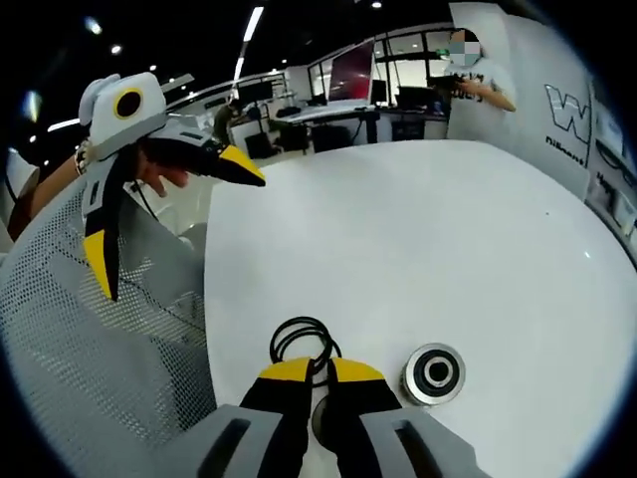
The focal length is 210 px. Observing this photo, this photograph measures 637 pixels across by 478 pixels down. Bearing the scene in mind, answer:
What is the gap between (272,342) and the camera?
0.14m

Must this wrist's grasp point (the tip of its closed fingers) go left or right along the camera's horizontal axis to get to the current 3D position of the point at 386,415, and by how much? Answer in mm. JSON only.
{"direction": "right", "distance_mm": 17}

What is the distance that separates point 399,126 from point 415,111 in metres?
0.28

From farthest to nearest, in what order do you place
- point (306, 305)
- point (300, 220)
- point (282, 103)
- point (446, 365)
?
point (282, 103) > point (300, 220) > point (306, 305) > point (446, 365)

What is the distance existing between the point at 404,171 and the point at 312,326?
33.8 cm

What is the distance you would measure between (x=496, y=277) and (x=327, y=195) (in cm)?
25.0

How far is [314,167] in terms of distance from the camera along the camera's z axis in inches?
16.20

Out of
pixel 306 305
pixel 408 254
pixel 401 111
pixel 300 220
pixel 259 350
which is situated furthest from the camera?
pixel 401 111

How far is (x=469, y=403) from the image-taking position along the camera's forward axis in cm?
8.9

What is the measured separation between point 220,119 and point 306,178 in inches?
170.69

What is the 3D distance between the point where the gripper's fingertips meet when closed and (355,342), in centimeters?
2.7

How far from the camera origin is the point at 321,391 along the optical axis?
4.62 inches

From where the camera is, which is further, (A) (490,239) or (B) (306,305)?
(A) (490,239)

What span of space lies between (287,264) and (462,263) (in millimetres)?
181

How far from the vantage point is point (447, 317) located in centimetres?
14.4

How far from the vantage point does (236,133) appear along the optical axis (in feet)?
9.80

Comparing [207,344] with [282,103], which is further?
[282,103]

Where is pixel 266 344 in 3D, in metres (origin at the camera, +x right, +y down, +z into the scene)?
(-0.042, 0.070, 0.147)

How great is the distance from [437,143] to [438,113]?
75.19 inches

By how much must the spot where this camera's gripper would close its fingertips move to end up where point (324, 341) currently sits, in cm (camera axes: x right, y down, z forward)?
(-0.1, 0.3, 2.0)

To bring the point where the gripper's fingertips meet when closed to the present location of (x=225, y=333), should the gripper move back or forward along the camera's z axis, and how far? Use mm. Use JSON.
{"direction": "forward", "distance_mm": 30}

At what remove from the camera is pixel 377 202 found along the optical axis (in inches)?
10.97

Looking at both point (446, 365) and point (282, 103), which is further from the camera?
point (282, 103)

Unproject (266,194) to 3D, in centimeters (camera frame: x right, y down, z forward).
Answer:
(-9.2, -9.8, 33.8)

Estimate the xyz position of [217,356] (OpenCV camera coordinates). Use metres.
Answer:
(-0.083, 0.082, 0.140)

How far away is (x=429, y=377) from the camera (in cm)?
9.7

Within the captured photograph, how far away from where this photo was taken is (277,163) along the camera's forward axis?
0.47 metres
